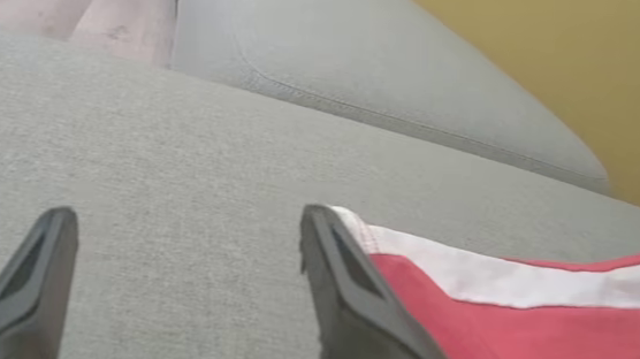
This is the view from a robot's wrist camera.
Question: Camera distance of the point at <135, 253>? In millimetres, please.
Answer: 234

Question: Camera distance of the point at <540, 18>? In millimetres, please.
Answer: 1152

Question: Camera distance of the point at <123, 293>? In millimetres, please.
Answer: 215

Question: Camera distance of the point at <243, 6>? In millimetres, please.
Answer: 851

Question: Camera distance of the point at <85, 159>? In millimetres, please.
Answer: 276

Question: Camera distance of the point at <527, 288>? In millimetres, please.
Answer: 324

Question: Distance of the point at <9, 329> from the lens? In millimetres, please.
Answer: 68

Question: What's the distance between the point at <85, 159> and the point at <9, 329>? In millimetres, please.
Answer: 224

